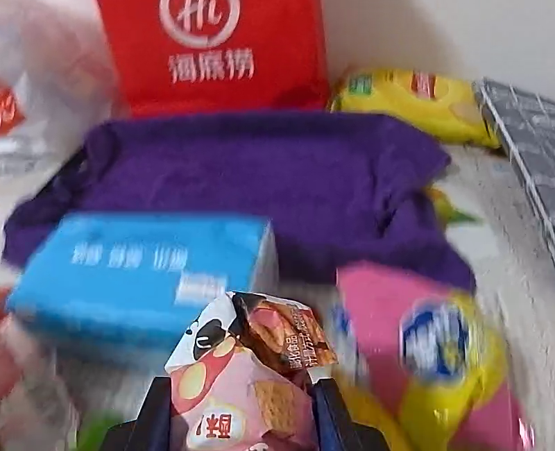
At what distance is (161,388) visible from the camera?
0.107m

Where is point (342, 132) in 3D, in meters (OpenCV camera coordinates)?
(0.067, -0.096, 0.430)

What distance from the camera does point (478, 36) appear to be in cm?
46.6

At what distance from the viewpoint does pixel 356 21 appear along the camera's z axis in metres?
0.488

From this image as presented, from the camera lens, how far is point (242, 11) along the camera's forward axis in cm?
38.3

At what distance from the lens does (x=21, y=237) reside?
0.320 m

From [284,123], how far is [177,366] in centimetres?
35.7

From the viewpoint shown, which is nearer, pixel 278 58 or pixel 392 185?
pixel 392 185

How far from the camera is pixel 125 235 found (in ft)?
0.833

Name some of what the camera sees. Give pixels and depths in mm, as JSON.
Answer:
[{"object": "yellow chip bag", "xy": [417, 101], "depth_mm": 436}, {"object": "pink cracker bag", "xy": [236, 434], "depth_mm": 95}]

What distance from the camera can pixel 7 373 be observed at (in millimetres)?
219

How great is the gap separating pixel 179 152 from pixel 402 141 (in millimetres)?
234

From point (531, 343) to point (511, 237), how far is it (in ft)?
0.346

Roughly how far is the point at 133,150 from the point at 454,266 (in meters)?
0.366

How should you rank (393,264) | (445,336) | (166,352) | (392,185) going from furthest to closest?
(392,185)
(393,264)
(166,352)
(445,336)

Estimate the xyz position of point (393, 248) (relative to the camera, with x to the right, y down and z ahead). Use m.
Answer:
(0.073, 0.013, 0.262)

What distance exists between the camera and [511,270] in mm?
281

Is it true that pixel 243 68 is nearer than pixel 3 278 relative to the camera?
No
